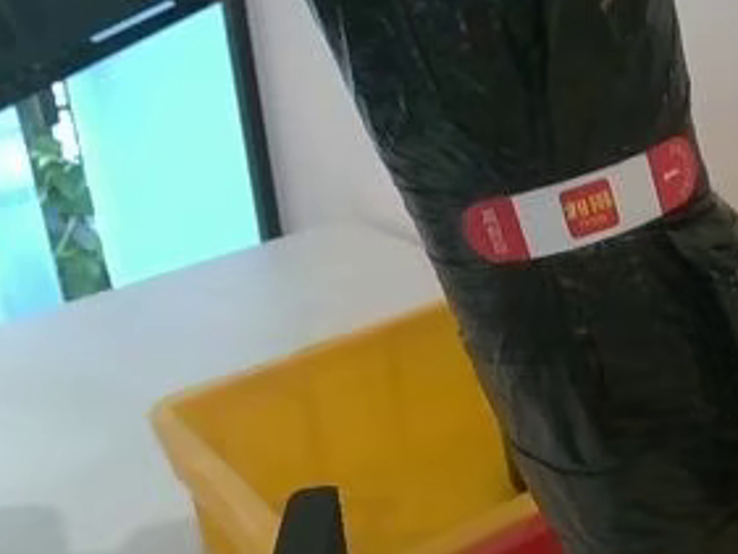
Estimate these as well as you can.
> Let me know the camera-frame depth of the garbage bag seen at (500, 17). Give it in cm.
Estimated at 14.0 cm.
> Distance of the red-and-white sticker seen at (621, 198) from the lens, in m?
About 0.156 m from the camera.
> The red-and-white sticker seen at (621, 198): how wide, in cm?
Around 1.0 cm, I'd say.
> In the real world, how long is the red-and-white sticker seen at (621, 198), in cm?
3.8 cm.
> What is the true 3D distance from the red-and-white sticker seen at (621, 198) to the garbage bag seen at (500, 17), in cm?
My estimate is 3.3 cm.
